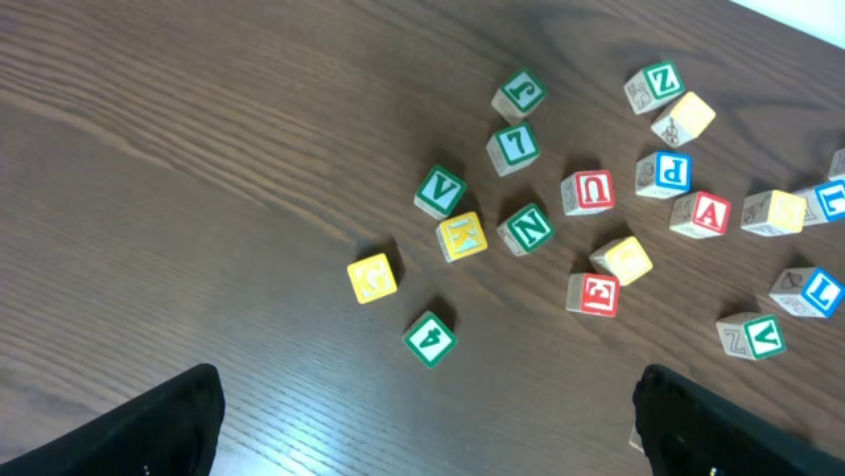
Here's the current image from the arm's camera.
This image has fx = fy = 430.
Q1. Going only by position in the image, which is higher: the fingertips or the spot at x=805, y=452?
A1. the fingertips

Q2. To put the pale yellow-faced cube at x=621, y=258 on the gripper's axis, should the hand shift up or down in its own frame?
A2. down

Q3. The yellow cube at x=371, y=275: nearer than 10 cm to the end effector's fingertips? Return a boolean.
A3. false

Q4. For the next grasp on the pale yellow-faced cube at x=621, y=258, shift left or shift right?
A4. right

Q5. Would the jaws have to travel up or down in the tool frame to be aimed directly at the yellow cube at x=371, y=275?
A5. down

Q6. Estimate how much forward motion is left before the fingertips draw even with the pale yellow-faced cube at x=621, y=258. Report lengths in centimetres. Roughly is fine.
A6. approximately 22 cm

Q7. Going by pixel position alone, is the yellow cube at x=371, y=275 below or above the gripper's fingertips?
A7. above

